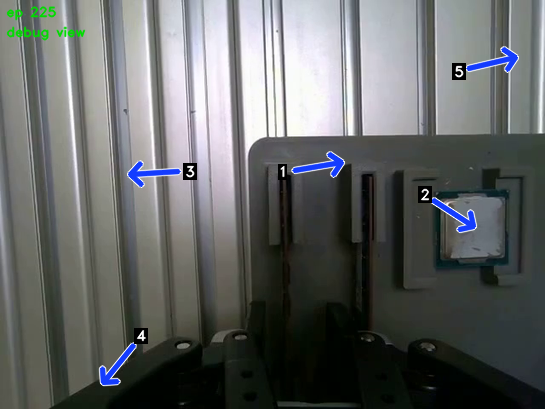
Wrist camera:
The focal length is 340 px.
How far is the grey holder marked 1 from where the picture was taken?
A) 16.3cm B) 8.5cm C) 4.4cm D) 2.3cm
A)

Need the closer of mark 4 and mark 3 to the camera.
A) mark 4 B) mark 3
A)

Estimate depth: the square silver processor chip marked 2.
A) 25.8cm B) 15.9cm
B)

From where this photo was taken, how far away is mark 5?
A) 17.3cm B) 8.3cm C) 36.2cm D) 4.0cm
A)

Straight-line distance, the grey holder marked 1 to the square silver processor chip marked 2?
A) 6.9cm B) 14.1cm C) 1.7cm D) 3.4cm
A)

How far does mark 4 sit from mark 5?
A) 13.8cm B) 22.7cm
B)

